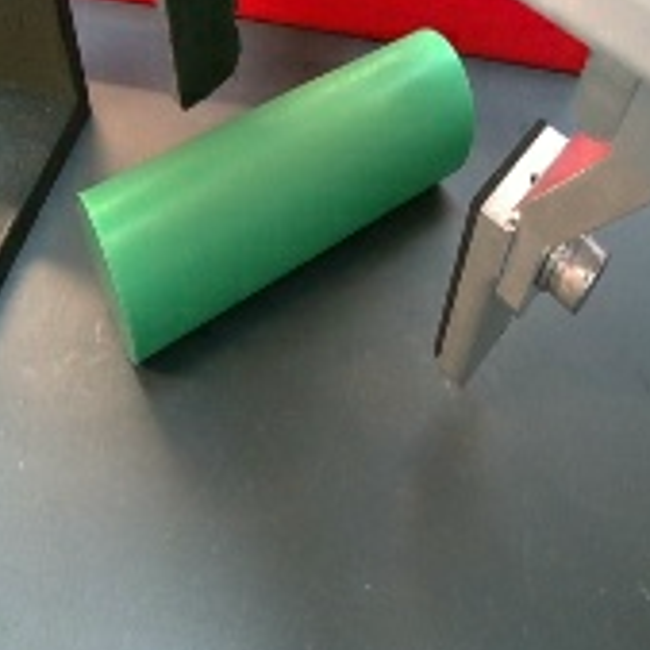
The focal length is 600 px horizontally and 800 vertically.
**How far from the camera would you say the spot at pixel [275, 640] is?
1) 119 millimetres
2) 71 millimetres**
1) 119 millimetres

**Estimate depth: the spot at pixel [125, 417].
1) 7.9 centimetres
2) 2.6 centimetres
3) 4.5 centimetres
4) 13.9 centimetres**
4) 13.9 centimetres

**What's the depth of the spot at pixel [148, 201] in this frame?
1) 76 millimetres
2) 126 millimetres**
2) 126 millimetres

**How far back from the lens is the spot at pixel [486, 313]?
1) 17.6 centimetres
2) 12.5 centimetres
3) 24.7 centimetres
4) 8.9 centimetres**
2) 12.5 centimetres

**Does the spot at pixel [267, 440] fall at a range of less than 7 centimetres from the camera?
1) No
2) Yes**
1) No

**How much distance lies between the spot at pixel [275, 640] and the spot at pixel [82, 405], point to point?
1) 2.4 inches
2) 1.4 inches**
1) 2.4 inches

